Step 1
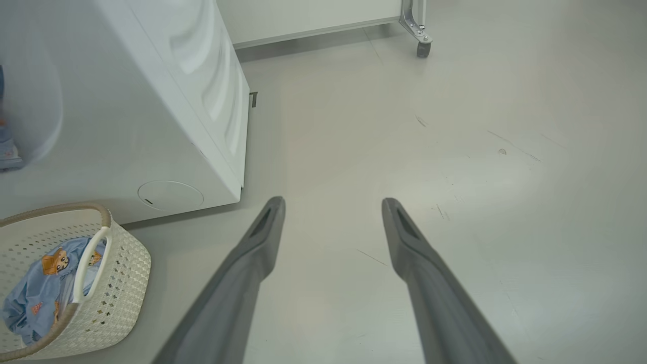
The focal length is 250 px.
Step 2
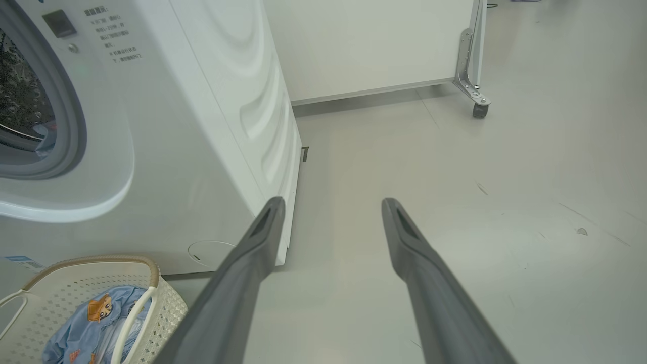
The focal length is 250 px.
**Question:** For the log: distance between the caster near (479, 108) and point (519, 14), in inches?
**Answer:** 59.6 inches

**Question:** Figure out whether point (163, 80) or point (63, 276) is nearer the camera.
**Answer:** Point (163, 80)

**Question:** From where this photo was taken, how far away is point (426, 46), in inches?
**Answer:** 32.0 inches

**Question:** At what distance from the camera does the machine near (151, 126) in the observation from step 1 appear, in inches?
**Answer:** 13.8 inches

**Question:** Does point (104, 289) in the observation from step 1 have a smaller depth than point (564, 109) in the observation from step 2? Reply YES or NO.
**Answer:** YES

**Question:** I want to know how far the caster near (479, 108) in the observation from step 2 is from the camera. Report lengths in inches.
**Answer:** 31.5 inches

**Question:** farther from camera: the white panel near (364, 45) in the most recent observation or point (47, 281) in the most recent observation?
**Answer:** The white panel near (364, 45) in the most recent observation

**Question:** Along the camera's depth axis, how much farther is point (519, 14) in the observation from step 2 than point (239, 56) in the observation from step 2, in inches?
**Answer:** 48.3 inches

